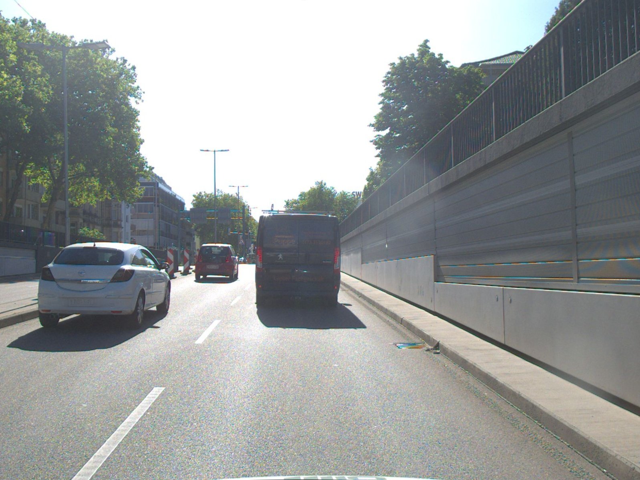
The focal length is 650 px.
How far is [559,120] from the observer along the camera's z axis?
6694 mm

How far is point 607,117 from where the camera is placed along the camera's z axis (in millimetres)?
5975

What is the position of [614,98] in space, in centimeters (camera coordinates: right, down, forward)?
(254, -117, 565)

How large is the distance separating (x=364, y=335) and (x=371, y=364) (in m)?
2.90

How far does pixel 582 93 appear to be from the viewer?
20.1ft

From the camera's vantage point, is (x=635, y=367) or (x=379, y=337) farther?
(x=379, y=337)

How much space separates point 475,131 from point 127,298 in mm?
6261

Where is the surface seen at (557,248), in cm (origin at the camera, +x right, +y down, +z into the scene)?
(260, 9, 717)

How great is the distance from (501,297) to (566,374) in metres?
1.95

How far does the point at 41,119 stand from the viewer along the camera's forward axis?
39922 mm

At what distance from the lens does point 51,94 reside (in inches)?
1611

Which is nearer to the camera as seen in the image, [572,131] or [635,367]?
[635,367]

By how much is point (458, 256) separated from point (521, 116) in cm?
307

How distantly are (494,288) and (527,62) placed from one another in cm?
291

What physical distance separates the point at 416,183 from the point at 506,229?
22.9 feet

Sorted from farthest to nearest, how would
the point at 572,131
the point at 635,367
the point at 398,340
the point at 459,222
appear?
the point at 459,222, the point at 398,340, the point at 572,131, the point at 635,367

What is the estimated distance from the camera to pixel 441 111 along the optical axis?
44222mm

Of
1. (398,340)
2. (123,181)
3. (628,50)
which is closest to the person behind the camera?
(628,50)

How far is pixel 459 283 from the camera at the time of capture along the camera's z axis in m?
11.0

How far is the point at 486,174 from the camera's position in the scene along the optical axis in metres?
9.54

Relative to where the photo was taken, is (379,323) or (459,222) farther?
(379,323)

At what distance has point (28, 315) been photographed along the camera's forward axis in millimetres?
11814

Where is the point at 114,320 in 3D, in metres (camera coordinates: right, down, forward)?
(-3.37, 1.25, 10.47)
